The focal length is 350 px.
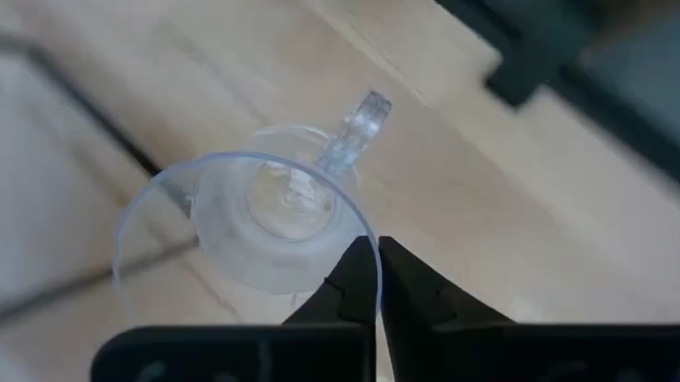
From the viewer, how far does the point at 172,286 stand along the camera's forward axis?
250mm

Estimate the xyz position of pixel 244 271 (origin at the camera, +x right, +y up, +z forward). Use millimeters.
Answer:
(-43, -36, 156)

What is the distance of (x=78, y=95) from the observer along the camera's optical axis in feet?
0.836

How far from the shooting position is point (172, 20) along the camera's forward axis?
23.0cm

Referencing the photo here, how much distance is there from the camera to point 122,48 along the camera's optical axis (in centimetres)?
24.1

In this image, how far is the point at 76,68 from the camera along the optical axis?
253mm

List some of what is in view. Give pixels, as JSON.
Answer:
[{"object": "small clear glass", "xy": [256, 216]}]

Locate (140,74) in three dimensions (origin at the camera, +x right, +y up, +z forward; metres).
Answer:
(-0.137, 0.080, 0.240)

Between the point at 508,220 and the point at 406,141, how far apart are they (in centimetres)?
7.1

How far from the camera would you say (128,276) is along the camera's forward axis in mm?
259

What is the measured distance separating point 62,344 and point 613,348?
1.216 feet

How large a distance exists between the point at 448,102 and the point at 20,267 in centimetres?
35.3

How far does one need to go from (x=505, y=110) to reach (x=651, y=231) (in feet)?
0.310

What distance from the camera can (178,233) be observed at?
0.244 m

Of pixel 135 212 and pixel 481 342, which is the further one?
pixel 135 212

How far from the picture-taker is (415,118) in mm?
197

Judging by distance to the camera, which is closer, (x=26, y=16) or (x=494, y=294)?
(x=494, y=294)

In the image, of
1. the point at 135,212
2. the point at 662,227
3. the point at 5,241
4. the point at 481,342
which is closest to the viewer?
the point at 481,342
